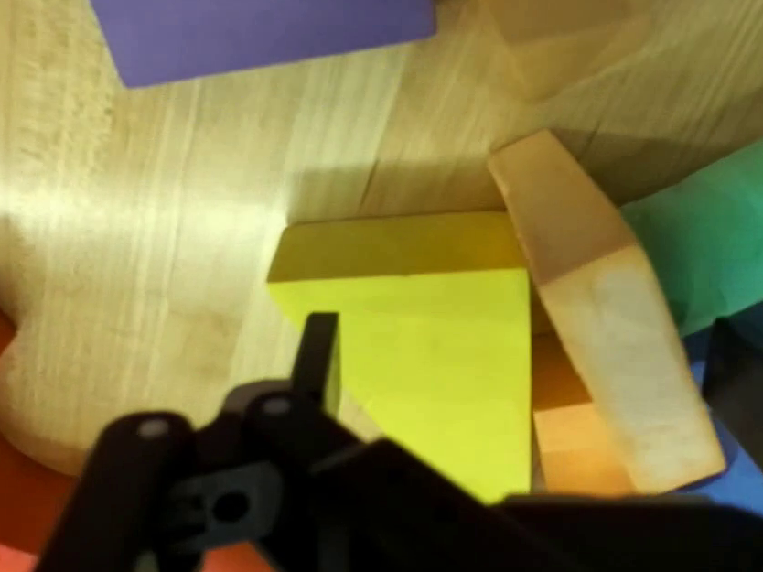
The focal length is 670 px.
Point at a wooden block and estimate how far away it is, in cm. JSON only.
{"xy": [590, 269], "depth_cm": 13.8}
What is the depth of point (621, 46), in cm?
18.6
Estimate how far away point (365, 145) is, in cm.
20.9
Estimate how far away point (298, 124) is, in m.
0.20
